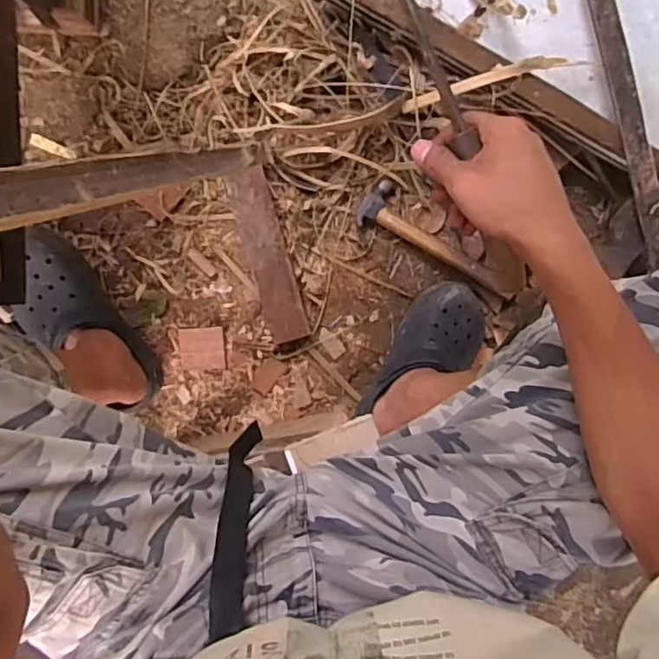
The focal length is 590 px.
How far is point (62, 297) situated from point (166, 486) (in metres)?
0.377

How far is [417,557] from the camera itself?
48.4 centimetres

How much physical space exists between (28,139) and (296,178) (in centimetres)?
36.5

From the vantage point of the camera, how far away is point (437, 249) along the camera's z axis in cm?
84.5

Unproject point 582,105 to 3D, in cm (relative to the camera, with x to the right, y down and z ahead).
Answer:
(33.1, -29.3, 78.2)

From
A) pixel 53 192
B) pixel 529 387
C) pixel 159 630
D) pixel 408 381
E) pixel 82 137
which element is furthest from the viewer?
pixel 82 137

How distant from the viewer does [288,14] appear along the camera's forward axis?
2.609 ft

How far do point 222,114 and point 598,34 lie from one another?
1.650ft

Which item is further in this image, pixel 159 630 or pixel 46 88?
pixel 46 88

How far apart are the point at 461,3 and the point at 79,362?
2.167ft

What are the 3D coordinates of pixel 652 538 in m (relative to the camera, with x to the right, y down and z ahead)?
(0.219, 0.142, 0.402)

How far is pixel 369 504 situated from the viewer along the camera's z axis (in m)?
0.508

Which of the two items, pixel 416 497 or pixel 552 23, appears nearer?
pixel 416 497

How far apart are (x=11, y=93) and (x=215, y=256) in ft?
1.224

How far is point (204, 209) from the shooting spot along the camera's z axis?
85.2 cm

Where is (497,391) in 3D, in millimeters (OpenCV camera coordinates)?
(151, 56, 530)

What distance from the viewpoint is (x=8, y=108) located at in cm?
51.4

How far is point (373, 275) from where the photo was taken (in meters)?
0.870

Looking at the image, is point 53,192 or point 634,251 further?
point 634,251

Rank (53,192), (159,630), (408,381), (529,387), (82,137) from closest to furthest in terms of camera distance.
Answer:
(53,192) < (159,630) < (529,387) < (408,381) < (82,137)

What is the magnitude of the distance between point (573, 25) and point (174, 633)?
0.830 metres

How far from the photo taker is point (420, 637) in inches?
14.59

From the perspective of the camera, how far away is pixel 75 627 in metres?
0.437
